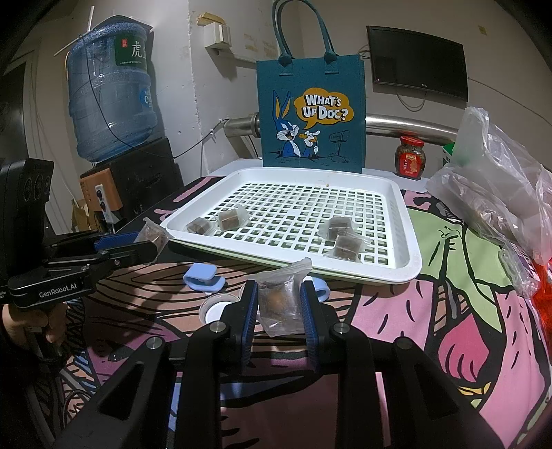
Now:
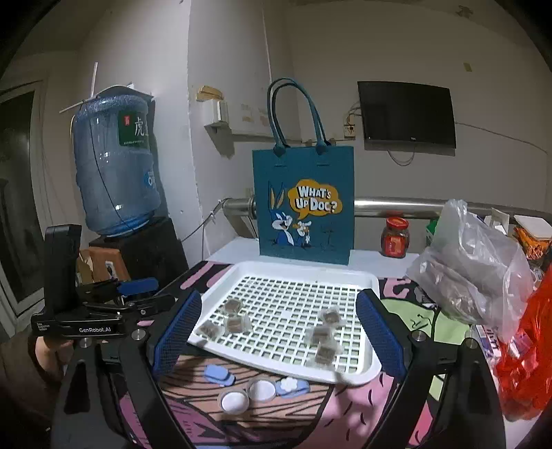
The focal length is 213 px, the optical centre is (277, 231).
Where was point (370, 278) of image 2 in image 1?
[389, 183]
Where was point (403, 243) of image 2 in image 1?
[419, 163]
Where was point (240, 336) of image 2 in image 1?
[237, 233]
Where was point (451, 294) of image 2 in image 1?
[479, 207]
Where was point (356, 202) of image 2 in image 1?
[367, 118]
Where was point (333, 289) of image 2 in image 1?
[347, 192]
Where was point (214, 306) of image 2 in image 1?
[208, 209]
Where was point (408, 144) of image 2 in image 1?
[419, 90]
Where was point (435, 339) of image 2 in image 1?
[469, 252]
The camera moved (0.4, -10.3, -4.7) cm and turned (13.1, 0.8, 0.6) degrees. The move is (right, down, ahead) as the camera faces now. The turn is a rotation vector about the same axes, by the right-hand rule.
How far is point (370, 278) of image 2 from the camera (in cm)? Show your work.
Match in image 1: (389, 183)
Lens distortion: too large to triangulate
Depth ≈ 38.8 cm
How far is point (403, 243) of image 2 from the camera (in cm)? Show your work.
Match in image 1: (419, 163)
Lens distortion: too large to triangulate
Depth ≈ 48.7 cm
